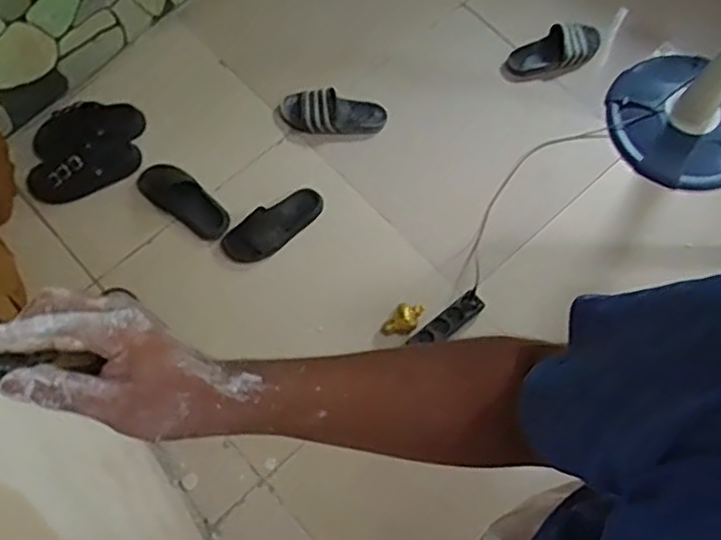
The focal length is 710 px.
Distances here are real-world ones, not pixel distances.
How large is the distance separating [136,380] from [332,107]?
56.70 inches

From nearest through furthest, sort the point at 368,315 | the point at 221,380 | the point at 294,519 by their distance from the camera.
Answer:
1. the point at 221,380
2. the point at 294,519
3. the point at 368,315

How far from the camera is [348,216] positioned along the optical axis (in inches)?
66.24

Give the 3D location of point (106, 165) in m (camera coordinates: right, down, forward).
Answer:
(-0.609, -0.250, 1.711)

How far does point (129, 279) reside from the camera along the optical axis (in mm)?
1685

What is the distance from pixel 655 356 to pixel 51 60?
5.664 ft

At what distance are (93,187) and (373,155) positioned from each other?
70.9cm

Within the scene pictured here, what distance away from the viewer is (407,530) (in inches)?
56.58

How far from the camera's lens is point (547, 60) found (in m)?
1.866

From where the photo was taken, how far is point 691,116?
1793mm

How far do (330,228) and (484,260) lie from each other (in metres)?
0.541

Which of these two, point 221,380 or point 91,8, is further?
point 91,8

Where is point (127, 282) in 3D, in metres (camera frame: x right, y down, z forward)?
(-0.552, 0.030, 1.684)

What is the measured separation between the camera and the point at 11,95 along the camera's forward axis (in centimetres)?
169.9

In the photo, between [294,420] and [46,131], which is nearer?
[294,420]

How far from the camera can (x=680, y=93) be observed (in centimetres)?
179.6

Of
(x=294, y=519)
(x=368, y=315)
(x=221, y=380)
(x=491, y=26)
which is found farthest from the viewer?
(x=491, y=26)

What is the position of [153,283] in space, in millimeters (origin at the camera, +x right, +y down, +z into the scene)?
(-491, 32, 1685)

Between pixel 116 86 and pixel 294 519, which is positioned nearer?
pixel 294 519

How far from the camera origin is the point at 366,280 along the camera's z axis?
1.664m

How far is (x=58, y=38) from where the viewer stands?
1.681 meters

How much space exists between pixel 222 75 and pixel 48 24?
41.3 centimetres
